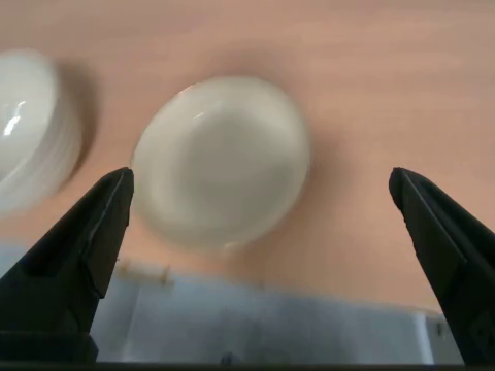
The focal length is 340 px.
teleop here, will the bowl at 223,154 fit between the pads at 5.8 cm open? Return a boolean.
False
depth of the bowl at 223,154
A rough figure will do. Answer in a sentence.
From the viewpoint of this photo, the bowl at 223,154 is 27 cm away.
